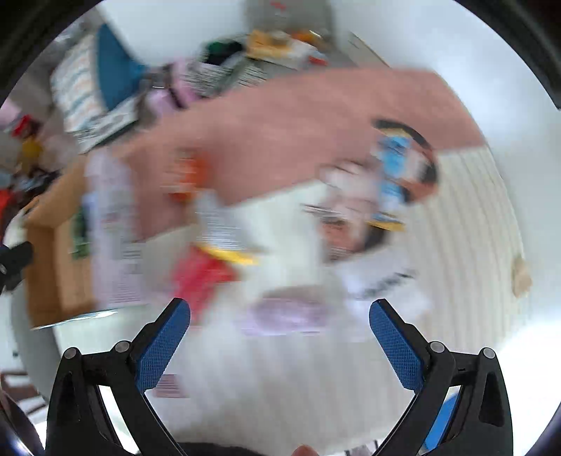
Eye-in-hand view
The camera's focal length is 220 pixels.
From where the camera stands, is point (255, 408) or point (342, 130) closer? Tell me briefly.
Looks like point (255, 408).
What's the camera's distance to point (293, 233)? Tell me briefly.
Somewhere near 29.5 centimetres.
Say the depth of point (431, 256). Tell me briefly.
Close to 27.5 centimetres.
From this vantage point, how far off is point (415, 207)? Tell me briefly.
Its depth is about 28.9 centimetres.
